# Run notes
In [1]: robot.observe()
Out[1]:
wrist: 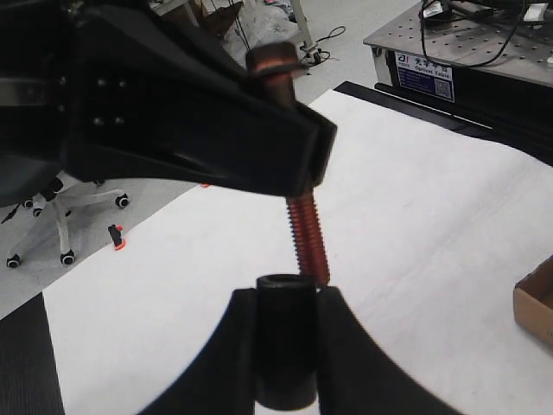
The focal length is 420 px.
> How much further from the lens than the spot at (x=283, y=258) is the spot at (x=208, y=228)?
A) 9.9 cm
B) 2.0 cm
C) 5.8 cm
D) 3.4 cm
A
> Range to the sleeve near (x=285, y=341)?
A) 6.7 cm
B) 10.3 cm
B
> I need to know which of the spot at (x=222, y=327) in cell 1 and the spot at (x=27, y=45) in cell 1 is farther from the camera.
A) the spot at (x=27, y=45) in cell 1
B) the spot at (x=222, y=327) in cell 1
A
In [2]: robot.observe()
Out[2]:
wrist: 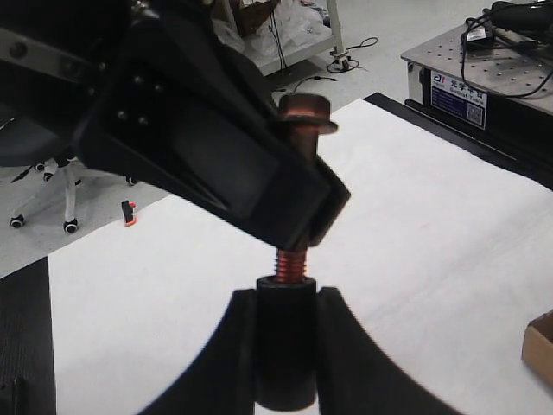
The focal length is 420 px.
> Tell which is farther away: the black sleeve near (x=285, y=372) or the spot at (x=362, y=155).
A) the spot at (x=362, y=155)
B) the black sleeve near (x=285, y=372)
A
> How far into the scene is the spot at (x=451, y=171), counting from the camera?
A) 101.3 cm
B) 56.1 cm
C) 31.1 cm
B
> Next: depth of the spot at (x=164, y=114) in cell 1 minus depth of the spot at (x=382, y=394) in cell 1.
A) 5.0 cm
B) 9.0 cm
A
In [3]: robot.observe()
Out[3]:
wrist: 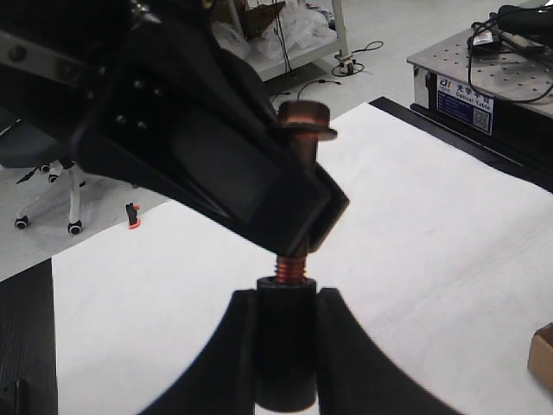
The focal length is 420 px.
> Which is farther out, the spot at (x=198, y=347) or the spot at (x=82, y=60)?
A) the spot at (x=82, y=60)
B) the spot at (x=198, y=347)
B
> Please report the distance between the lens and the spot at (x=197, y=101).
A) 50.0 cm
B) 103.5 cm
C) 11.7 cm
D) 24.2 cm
C
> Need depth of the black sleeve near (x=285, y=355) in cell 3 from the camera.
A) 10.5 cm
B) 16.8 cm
A
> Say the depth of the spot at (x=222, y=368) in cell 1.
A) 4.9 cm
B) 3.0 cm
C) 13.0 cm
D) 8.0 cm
D
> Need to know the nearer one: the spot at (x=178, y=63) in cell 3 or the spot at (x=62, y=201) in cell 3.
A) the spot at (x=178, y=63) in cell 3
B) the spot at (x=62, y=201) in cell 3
A
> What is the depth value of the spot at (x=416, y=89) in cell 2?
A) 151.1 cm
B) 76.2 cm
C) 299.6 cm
B
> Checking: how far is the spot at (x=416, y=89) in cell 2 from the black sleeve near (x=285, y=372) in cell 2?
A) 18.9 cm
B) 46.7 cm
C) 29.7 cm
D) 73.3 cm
D
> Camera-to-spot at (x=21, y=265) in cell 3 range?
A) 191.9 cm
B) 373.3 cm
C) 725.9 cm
A
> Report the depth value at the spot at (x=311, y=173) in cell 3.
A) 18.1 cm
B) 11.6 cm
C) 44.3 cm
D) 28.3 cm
B
